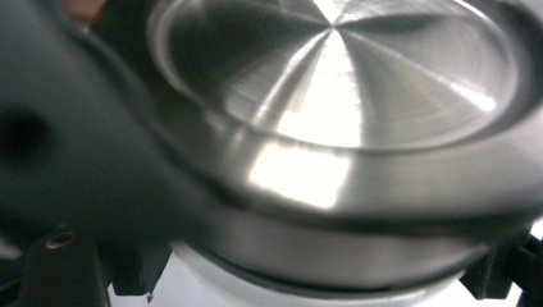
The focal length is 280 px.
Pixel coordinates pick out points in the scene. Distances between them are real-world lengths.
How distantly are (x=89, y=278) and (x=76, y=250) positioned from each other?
0.010m

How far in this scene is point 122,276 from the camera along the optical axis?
6.8 centimetres

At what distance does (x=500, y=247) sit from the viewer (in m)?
0.069

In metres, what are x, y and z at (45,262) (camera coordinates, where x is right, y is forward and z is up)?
(-0.045, 0.055, -0.022)

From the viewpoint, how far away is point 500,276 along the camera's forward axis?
0.071m

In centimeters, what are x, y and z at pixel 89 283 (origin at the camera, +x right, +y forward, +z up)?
(-3.3, 5.1, -2.4)

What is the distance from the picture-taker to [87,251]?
0.191 ft

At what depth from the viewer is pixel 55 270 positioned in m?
0.053

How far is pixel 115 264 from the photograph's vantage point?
0.065 metres

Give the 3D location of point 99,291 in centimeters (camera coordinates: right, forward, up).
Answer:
(-3.1, 4.9, -2.5)

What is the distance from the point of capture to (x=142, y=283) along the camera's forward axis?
2.70 inches

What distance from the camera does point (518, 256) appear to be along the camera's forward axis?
67 mm

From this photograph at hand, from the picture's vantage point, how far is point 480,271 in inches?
2.83

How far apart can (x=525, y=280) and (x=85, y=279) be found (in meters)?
0.095
